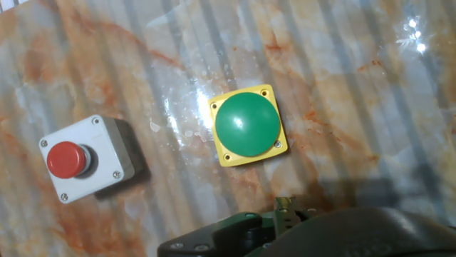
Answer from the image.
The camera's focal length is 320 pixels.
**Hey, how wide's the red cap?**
1.4 inches

